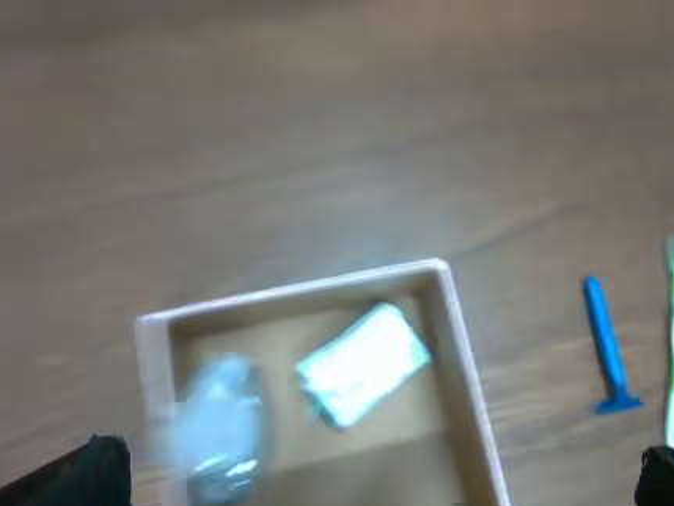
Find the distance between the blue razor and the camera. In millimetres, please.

431

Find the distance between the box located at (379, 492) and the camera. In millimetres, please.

392

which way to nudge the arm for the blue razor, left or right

right

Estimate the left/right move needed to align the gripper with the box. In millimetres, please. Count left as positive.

7

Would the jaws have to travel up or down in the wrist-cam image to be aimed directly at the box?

down

